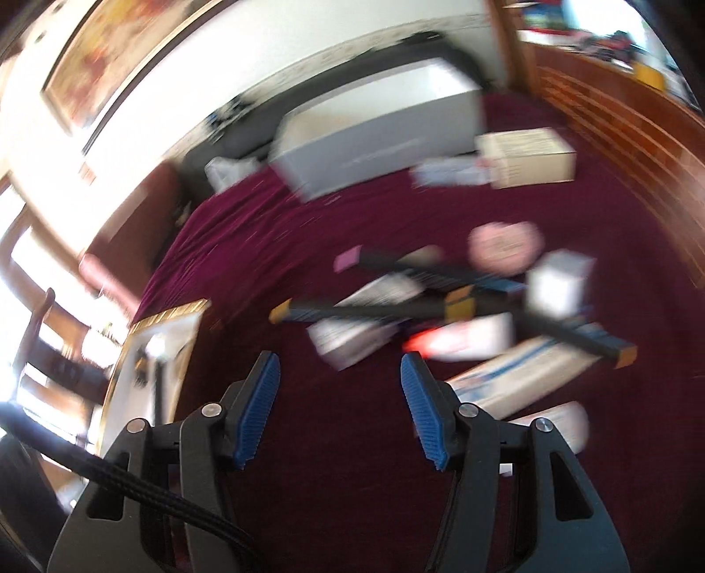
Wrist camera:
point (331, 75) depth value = 1.06 meters
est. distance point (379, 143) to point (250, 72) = 1.44 meters
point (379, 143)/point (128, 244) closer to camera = point (379, 143)
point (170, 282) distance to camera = 0.48 meters
